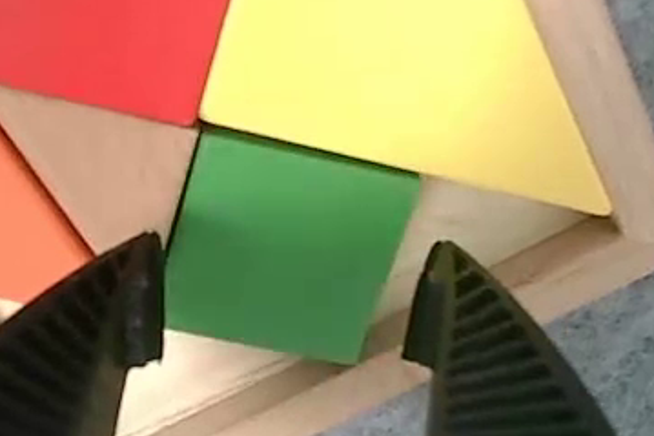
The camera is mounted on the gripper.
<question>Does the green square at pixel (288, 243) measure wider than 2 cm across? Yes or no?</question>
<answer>Yes</answer>
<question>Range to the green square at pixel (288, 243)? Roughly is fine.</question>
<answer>14 cm, roughly.</answer>
